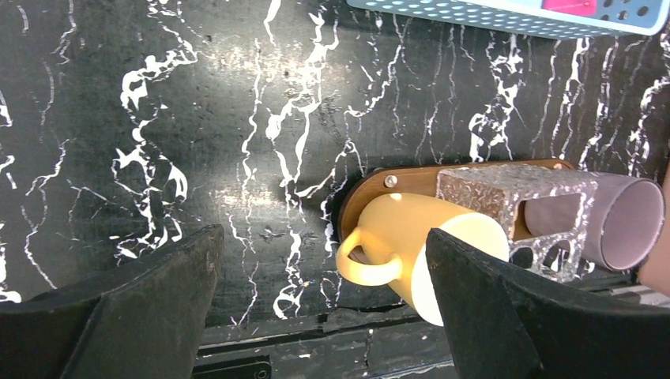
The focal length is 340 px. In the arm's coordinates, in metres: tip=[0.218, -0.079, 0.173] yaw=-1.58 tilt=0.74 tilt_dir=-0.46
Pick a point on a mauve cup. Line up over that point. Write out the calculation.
Mauve cup: pixel (626, 219)
Going straight down, the gripper lands at: (257, 174)
Error right in the picture ~ 0.352 m
Error up in the picture ~ -0.051 m
Picture right, in the arm's axes = (cos(yaw), sin(yaw)) = (cos(-1.58), sin(-1.58)) = (-0.009, -1.000)
Picture up, in the arm's axes = (-sin(yaw), cos(yaw)) = (1.000, -0.009)
Move = error right * picture right + error up * picture up = 0.352 * (-0.009, -1.000) + (-0.051) * (1.000, -0.009) = (-0.054, -0.352) m
Target = tip + move = (0.218, -0.079) + (-0.054, -0.352) = (0.164, -0.431) m
Distance to move = sqrt((-0.054)**2 + (-0.352)**2) = 0.356 m
Already lined up (within 0.02 m)? 0.356 >= 0.02, so no
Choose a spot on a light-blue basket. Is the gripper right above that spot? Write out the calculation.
Light-blue basket: pixel (607, 23)
Going straight down, the gripper lands at: (257, 174)
Error right in the picture ~ 0.280 m
Error up in the picture ~ 0.127 m
Picture right, in the arm's axes = (cos(yaw), sin(yaw)) = (cos(-1.58), sin(-1.58)) = (-0.009, -1.000)
Picture up, in the arm's axes = (-sin(yaw), cos(yaw)) = (1.000, -0.009)
Move = error right * picture right + error up * picture up = 0.280 * (-0.009, -1.000) + 0.127 * (1.000, -0.009) = (0.124, -0.281) m
Target = tip + move = (0.218, -0.079) + (0.124, -0.281) = (0.342, -0.360) m
Distance to move = sqrt(0.124**2 + (-0.281)**2) = 0.307 m
Lined up (within 0.02 m)? 0.307 >= 0.02, so no
